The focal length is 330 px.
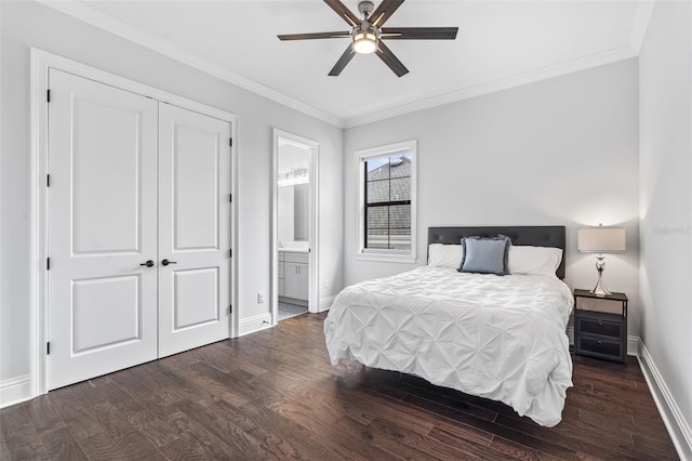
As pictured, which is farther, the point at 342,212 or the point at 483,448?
the point at 342,212

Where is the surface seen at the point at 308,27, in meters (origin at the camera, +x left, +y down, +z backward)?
(0.32, -1.72, -2.82)

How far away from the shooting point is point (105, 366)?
2666 millimetres

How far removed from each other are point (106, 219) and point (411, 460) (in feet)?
9.10

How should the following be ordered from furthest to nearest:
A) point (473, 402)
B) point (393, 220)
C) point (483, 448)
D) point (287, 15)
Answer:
point (393, 220) > point (287, 15) > point (473, 402) > point (483, 448)

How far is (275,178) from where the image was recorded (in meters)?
4.04

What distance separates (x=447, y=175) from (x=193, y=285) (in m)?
3.19

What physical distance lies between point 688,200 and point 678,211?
0.75ft

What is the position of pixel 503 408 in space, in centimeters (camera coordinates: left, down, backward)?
(-101, 114, -213)

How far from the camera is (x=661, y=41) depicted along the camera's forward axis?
2225 millimetres

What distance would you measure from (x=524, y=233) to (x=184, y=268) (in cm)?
354

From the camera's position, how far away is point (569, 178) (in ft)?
11.1

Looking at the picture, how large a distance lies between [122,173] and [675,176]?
384cm

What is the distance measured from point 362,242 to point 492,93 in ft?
8.51

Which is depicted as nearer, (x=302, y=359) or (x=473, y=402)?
(x=473, y=402)

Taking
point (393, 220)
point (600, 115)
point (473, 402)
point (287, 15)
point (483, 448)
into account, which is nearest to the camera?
point (483, 448)

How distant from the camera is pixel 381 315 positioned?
2373mm

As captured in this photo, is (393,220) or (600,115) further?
(393,220)

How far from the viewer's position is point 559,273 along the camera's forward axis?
338 centimetres

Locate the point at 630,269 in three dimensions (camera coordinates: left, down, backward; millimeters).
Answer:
(-2649, 367, -3086)

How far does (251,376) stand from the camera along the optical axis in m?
2.65

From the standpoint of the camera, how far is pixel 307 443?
1.80 m

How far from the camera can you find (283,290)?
5.27 m
